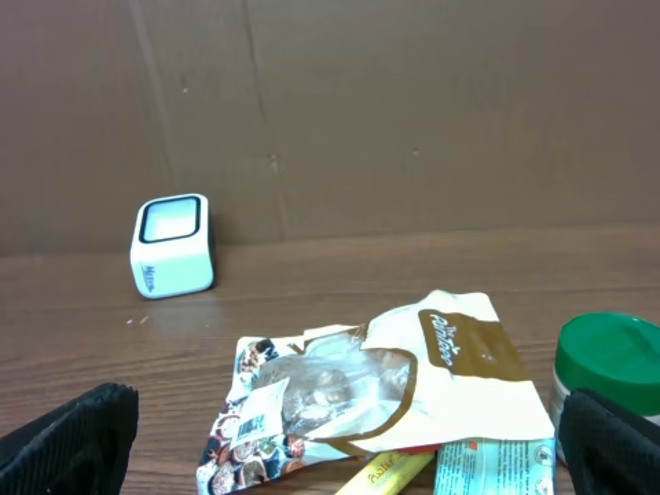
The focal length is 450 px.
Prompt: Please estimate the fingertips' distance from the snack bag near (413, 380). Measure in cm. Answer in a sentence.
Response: I'd put it at 18.9cm.

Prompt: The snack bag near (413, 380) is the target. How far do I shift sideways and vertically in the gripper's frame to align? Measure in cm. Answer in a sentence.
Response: Shift 3.8cm to the right and 11.7cm down.

